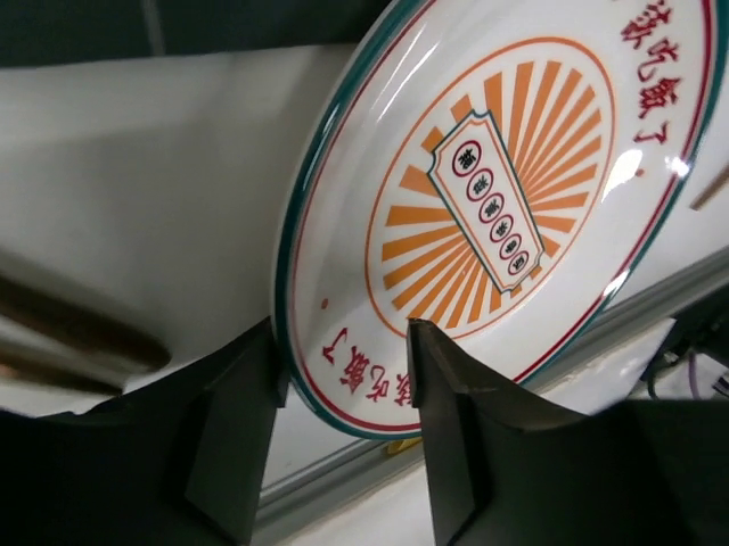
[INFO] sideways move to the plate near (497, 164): right 5.2 cm
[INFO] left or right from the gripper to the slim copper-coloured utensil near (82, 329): left
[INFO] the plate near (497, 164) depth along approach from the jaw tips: 4.7 cm
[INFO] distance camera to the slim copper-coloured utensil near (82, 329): 11.4 cm
